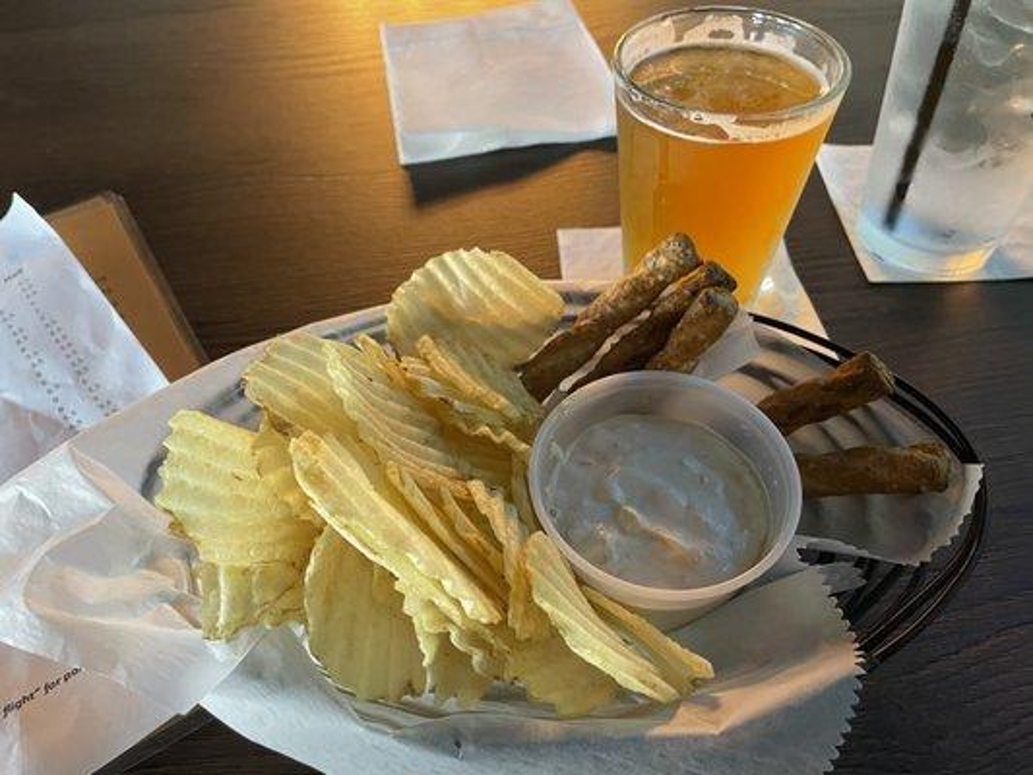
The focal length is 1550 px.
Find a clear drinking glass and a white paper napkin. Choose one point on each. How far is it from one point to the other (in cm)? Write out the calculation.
Clear drinking glass: pixel (721, 130), depth ≈ 50.1 cm
White paper napkin: pixel (609, 266), depth ≈ 59.3 cm
Offset across the image ≈ 4.8 cm
Depth offset = 59.3 - 50.1 = 9.2 cm
Straight-line distance = √(offset across the image² + depth offset²) = √(4.8² + 9.2²) = 10.4 cm
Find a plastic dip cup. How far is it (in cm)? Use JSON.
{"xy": [683, 409], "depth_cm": 48.0}
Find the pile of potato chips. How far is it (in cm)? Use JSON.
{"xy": [409, 510], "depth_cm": 41.5}
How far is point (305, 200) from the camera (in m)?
0.62
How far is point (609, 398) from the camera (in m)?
0.47
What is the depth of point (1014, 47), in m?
0.52
